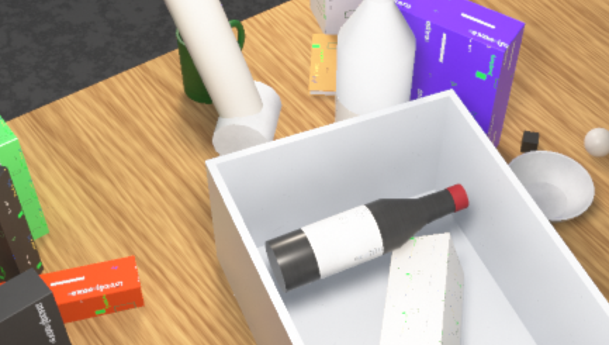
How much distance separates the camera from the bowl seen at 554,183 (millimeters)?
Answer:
Depth: 1234 millimetres.
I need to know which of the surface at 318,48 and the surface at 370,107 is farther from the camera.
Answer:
The surface at 318,48.
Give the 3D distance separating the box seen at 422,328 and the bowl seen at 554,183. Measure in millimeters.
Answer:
Somewhere around 359 millimetres.
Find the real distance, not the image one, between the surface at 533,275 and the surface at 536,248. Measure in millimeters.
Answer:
Looks like 40 millimetres.
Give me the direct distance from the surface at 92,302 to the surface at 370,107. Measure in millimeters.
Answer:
About 378 millimetres apart.
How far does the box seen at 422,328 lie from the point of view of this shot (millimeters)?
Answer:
About 980 millimetres from the camera.
